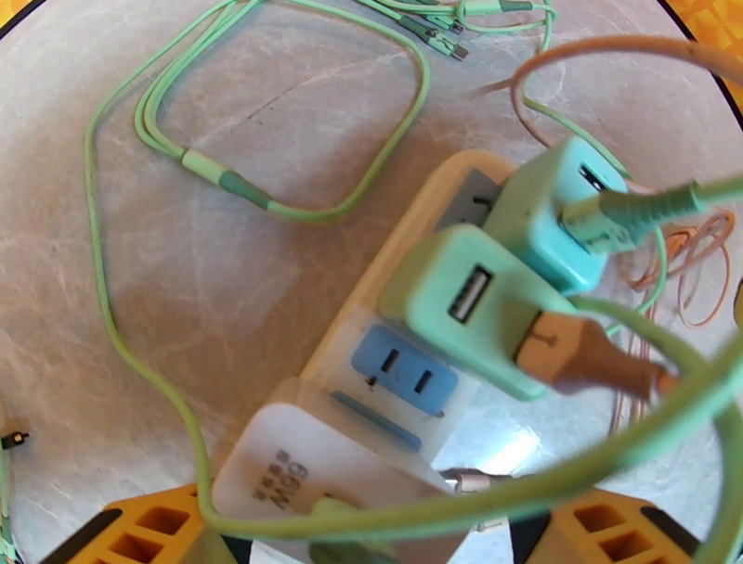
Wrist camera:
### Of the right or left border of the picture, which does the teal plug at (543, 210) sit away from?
Left

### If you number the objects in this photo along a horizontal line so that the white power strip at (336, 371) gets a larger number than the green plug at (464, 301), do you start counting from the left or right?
Right

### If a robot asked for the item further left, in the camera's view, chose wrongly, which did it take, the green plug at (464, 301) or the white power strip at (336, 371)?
The green plug

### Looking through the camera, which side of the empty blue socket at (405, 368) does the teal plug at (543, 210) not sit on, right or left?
Left

